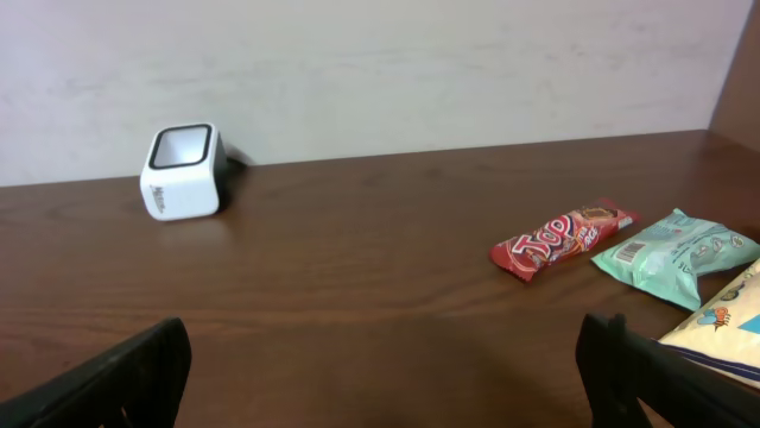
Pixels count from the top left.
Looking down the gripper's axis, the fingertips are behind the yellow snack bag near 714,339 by 5.0 inches.
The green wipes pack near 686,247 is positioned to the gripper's right.
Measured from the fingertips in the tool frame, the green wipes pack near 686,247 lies 10.4 inches right, 3.6 inches down and 8.4 inches forward.
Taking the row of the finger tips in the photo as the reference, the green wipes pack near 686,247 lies above it.
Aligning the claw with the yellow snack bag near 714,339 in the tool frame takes 8.8 inches right and 4.4 inches down.
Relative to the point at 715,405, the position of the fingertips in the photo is higher.
